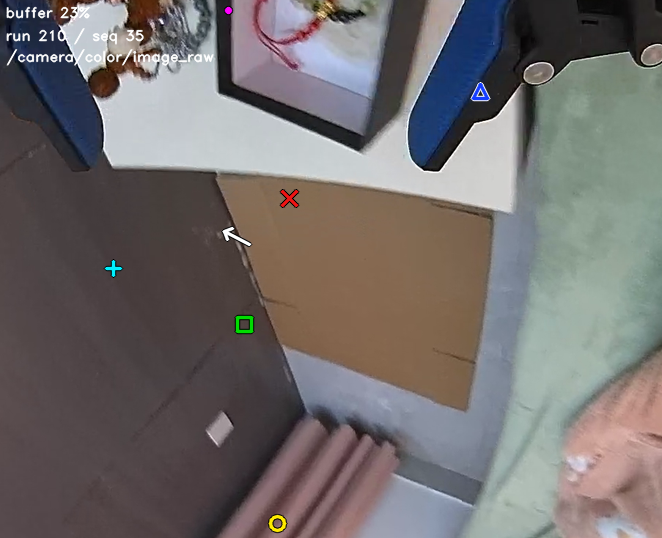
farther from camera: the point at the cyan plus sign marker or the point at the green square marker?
point at the green square marker
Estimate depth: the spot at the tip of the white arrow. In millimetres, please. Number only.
1175
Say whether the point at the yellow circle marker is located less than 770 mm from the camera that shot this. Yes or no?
No.
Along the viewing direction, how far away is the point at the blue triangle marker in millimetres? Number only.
86
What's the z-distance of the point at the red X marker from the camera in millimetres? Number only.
1036
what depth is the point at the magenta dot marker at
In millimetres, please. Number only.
227
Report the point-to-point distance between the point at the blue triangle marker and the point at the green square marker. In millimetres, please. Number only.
1294
